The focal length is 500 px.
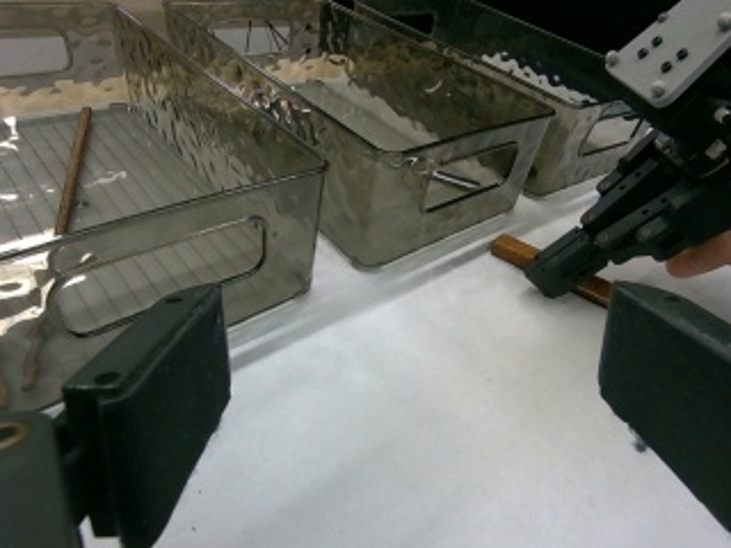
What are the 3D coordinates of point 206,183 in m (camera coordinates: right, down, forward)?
(-0.104, -0.059, 0.327)

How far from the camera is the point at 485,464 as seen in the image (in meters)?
0.204

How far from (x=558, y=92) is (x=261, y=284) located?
1.313 ft

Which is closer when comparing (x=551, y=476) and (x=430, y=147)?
(x=551, y=476)

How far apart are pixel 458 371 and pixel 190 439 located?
6.91 inches

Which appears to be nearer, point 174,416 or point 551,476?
point 174,416

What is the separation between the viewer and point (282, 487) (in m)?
0.186

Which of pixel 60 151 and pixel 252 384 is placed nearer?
pixel 252 384

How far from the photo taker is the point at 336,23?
462mm

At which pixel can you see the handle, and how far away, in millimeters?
[515,250], 310 millimeters

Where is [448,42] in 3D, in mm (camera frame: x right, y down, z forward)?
(99, -276, 586)

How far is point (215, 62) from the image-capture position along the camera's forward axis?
33.4cm

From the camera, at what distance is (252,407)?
21.0cm

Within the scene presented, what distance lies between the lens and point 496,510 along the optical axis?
190 millimetres

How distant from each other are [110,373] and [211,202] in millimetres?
129

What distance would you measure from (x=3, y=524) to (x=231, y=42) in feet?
1.485

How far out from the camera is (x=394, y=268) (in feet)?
0.965

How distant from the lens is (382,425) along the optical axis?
0.694 ft
